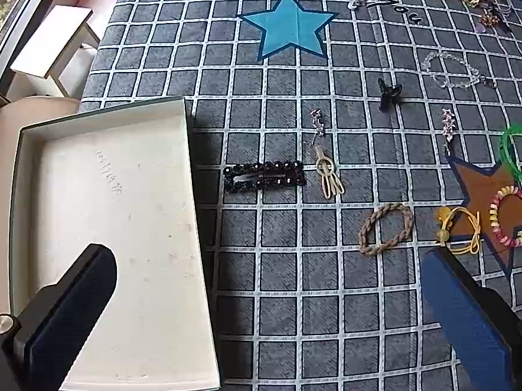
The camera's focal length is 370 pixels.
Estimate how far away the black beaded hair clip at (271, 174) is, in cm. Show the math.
Actual span ≈ 8.4 cm
Opposite edges: (223, 179), (304, 172)
Apparent span = sqrt((304 - 223)^2 + (179 - 172)^2) = 81 px
Distance from the camera = focal length * actual span / apparent span = 370 * 8.4 / 81 = 38.4 cm
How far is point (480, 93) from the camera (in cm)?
42.0
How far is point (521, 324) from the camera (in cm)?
6.5
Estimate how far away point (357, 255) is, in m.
0.34
